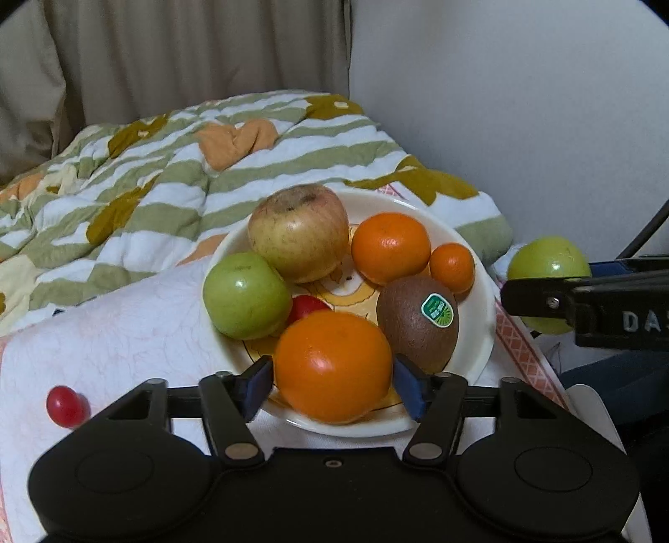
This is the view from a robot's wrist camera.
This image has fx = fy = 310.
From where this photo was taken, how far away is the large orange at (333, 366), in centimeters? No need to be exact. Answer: 12 centimeters
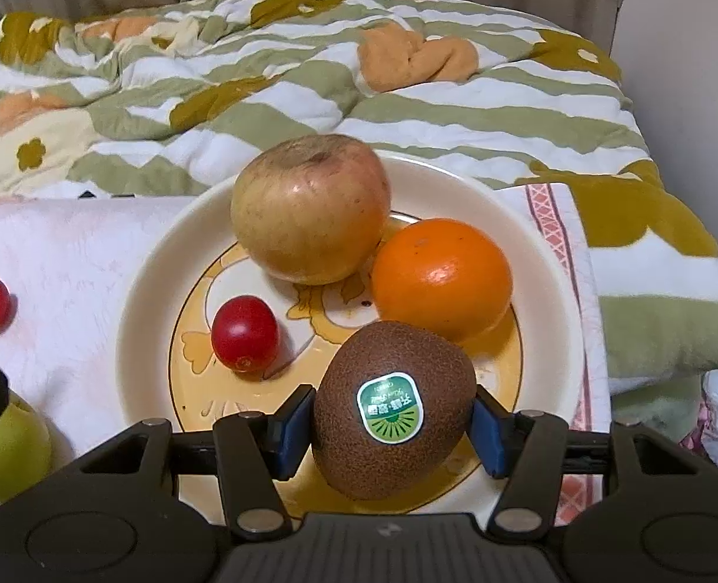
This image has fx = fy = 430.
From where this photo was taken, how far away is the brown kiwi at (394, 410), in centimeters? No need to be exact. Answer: 12 centimeters
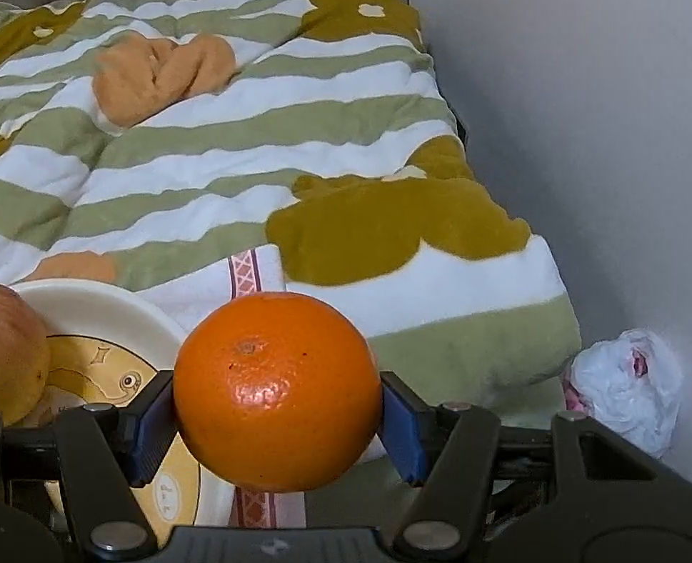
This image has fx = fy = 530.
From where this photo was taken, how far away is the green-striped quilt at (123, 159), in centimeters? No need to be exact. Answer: 65 centimeters
